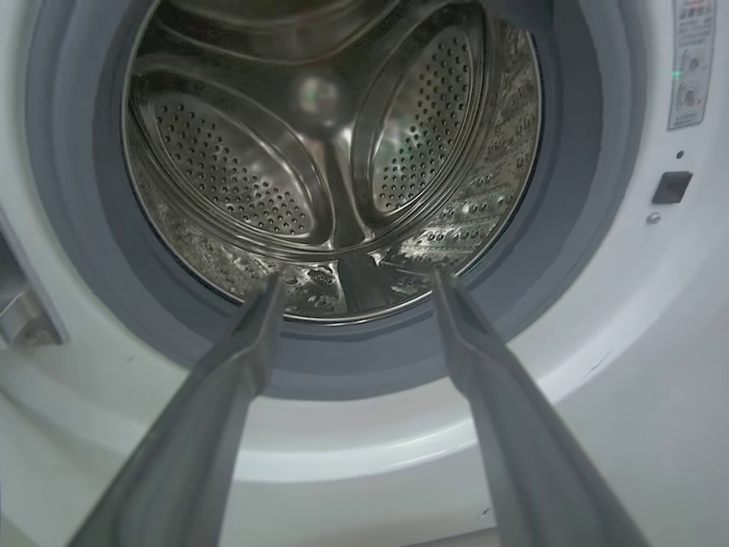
The point at x=117, y=240 closer than the point at x=601, y=429?

yes

Estimate the camera's range to the point at x=254, y=450. (Unit: centimetres) Round it.

approx. 33 cm

Which is closer to where the photo was taken from, the point at x=281, y=516 or the point at x=714, y=375?

the point at x=281, y=516

the point at x=519, y=235 or the point at x=560, y=143 nearer to camera

the point at x=560, y=143

how far apart the point at x=714, y=375 and the point at x=254, y=450
(Unit: centimetres) Round it.

approx. 87 cm

